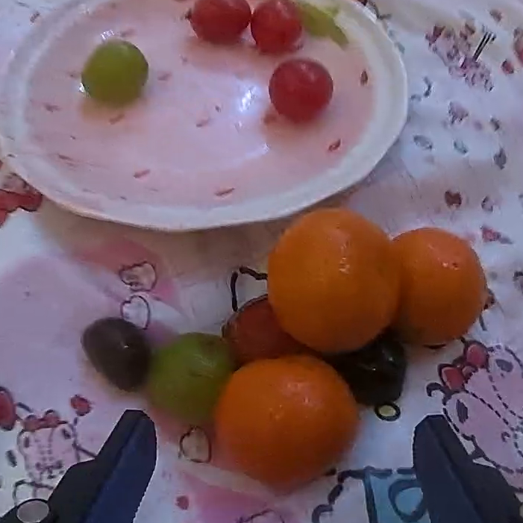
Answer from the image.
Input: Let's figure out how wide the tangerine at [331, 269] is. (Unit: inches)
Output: 1.6 in
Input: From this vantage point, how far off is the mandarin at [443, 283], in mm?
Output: 148 mm
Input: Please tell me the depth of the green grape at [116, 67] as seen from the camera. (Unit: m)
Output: 0.188 m
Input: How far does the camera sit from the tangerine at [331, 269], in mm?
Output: 128 mm
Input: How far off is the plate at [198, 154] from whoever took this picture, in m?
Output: 0.198 m
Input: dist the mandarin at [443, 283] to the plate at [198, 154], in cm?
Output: 12.0 cm
